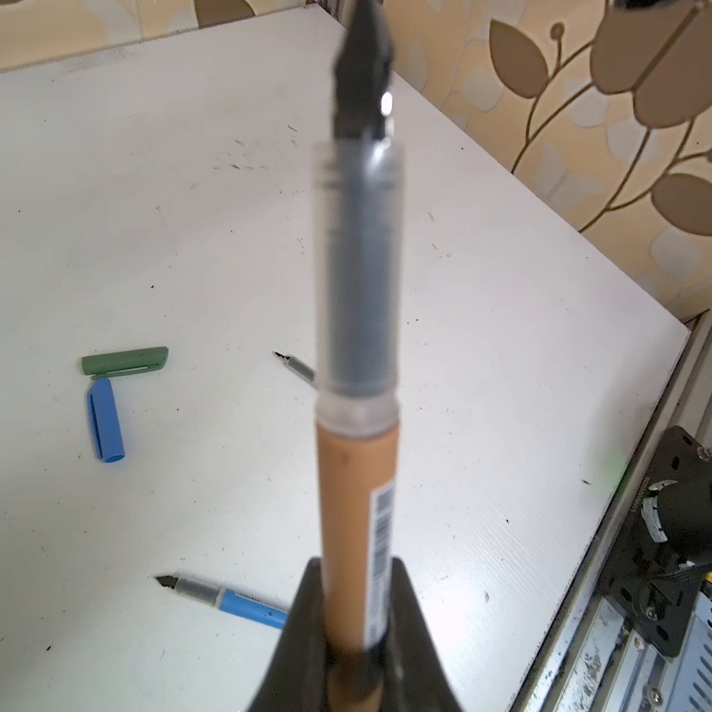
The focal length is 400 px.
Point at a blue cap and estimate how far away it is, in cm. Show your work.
Pixel: (102, 401)
Endpoints: (96, 380), (112, 462)
Span in pixels = sqrt((112 - 96)^2 + (462 - 380)^2) = 84 px
Physical span: about 5.8 cm
Depth = focal length * physical span / span in pixels = 400 * 5.8 / 84 = 27.6 cm
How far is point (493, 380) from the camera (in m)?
0.391
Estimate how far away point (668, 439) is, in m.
0.401
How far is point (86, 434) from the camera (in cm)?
28.3
